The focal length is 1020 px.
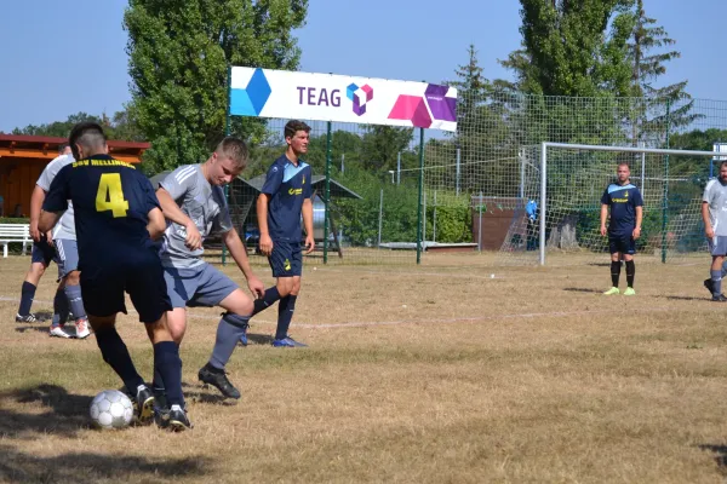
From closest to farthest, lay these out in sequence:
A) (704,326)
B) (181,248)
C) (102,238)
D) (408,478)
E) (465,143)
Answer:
(408,478) → (102,238) → (181,248) → (704,326) → (465,143)

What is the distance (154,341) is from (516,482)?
2354mm

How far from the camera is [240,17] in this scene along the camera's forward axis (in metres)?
37.1

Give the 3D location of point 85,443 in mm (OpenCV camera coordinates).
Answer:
(-1478, 1072, 5418)

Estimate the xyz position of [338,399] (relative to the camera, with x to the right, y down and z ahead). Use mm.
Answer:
(-162, 1028, 6629)

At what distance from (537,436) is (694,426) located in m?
0.94

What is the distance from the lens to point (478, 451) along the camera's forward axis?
5156mm

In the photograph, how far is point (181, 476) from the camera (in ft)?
15.5

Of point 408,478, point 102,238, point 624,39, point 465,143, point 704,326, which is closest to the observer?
point 408,478

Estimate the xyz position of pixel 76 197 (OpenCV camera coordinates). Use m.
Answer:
(-1.56, -0.24, 5.57)

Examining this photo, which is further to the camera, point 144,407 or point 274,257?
point 274,257

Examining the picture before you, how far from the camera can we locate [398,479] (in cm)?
463

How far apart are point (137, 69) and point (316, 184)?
45.9ft

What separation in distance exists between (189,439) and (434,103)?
19128 millimetres

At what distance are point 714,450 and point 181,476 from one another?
2.65 m

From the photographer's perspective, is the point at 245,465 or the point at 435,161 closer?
the point at 245,465

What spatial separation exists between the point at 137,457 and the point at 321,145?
758 inches

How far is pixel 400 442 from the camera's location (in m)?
5.39

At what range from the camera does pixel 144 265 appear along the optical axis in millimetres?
5535

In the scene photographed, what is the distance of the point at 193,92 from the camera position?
119 feet

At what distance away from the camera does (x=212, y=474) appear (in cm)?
475

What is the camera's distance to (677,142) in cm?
2838

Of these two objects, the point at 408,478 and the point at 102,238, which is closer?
the point at 408,478
